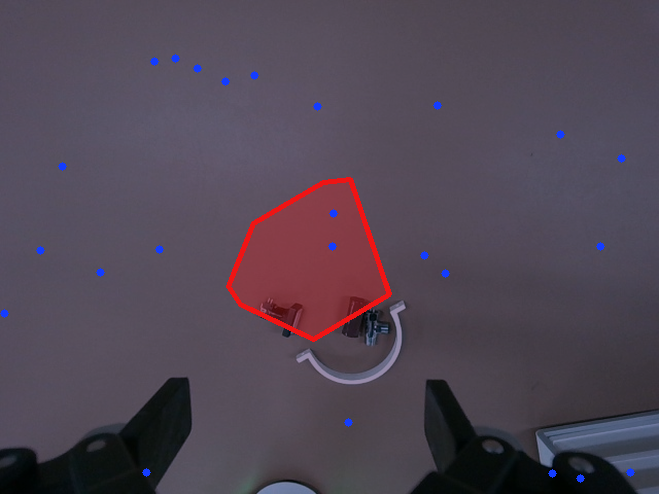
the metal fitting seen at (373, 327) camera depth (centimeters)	64.1
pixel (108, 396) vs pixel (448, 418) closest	pixel (448, 418)
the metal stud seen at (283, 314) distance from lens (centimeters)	64.5
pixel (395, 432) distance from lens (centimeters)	69.0
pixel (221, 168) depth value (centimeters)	63.1
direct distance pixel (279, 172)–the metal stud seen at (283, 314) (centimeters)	22.7
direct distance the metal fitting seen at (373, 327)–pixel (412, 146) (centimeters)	29.2
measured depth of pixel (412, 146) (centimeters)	61.8
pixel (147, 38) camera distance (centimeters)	60.4
